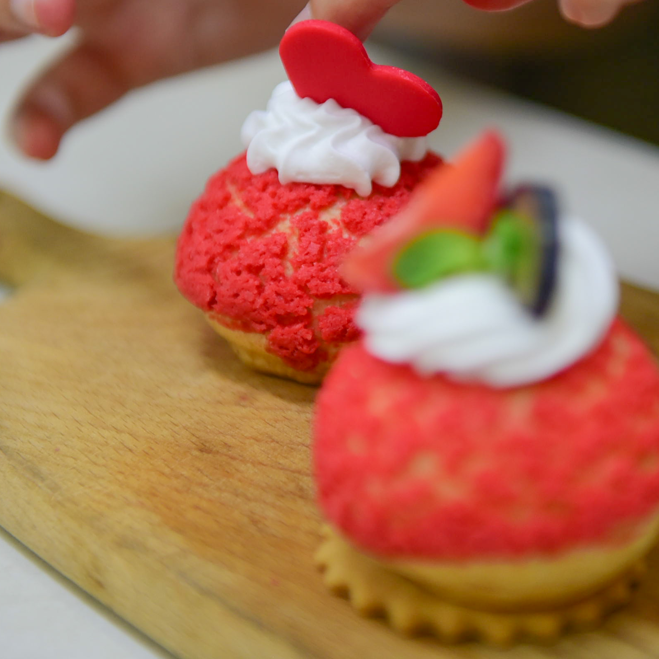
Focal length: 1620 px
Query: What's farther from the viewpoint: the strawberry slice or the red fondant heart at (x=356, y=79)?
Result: the red fondant heart
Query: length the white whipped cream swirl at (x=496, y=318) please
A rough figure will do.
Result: ~43 millimetres
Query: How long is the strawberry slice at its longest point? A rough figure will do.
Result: ~34 millimetres
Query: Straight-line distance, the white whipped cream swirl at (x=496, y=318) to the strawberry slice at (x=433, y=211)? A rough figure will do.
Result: ~21 millimetres
